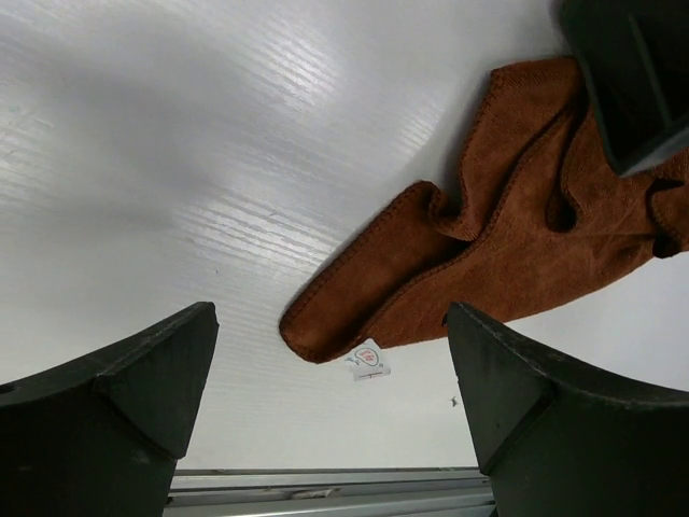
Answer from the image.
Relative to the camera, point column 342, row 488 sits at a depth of 0.321 m.
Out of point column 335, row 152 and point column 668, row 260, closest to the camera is point column 335, row 152.
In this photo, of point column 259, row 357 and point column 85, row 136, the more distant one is point column 259, row 357.
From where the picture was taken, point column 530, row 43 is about 0.212 m away.
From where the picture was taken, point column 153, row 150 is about 0.160 m away.
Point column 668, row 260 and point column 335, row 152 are 0.355 m apart.
